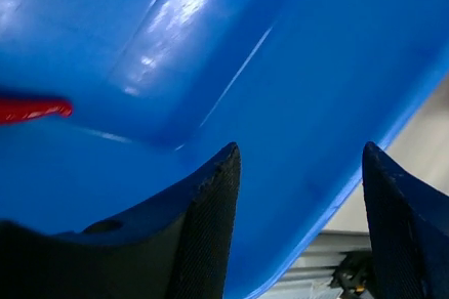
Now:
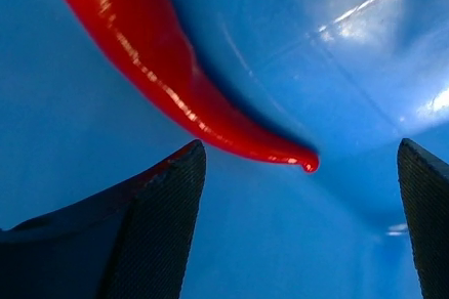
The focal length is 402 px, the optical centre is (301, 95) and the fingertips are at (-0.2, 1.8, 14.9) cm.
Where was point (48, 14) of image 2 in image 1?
out of view
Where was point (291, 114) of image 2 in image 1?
[17, 78]
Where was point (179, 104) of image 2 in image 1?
out of view
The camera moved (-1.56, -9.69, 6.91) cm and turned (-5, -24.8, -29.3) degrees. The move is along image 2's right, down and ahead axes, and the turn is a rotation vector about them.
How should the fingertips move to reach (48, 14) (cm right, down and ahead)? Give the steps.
Match in image 1: out of view, so can't triangulate
Depth by eye ≈ 15.5 cm
Right of the camera = (x - centre x) · depth / focal length = (48 - 301) · 15.5 / 402 = -9.8 cm
Down from the camera = (y - centre y) · depth / focal length = (14 - 95) · 15.5 / 402 = -3.1 cm
From the fingertips = (right, down, depth) - fingertips = (-9.8, -3.1, 15.5) - (-0.2, 1.8, 14.9) = (-9.6, -4.9, 0.6) cm
Would the fingertips close on that exact spot? no
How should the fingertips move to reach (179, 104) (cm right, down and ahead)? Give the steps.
Match in image 1: out of view, so can't triangulate
Depth by eye ≈ 16.3 cm
Right of the camera = (x - centre x) · depth / focal length = (179 - 301) · 16.3 / 402 = -4.9 cm
Down from the camera = (y - centre y) · depth / focal length = (104 - 95) · 16.3 / 402 = 0.4 cm
From the fingertips = (right, down, depth) - fingertips = (-4.9, 0.4, 16.3) - (-0.2, 1.8, 14.9) = (-4.7, -1.4, 1.4) cm
Would the fingertips close on that exact spot? no
